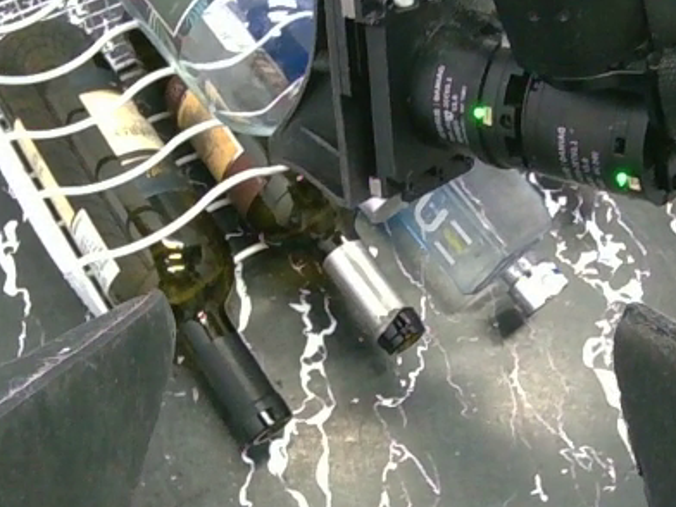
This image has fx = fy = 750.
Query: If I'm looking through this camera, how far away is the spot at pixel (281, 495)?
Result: 449mm.
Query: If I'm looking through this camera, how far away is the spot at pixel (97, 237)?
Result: 424mm.
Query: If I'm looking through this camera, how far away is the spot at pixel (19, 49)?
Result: 467mm.
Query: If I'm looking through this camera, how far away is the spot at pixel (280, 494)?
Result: 449mm.
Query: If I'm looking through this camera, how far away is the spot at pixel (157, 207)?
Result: 433mm.
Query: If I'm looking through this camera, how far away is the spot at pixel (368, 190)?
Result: 320mm.
